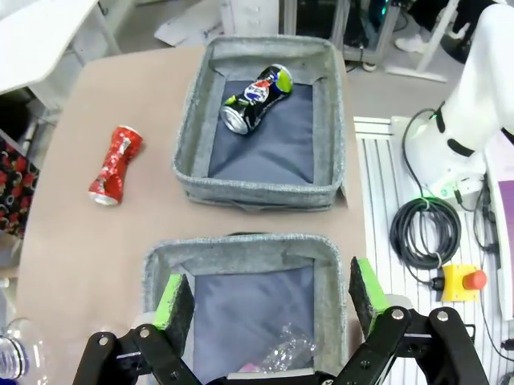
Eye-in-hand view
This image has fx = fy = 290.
Find the depth of the basket at pixel column 257, row 192. (in meters) Use a full sentence. Answer: The z-distance from the camera to the basket at pixel column 257, row 192 is 0.359 m.
width of the basket at pixel column 257, row 192 in meters? Use a full sentence. Answer: The real width of the basket at pixel column 257, row 192 is roughly 0.223 m.
How far from the camera would you say the red can at pixel column 116, row 164 is in meters? Use a full sentence. Answer: The red can at pixel column 116, row 164 lies at roughly 0.415 m from the camera.
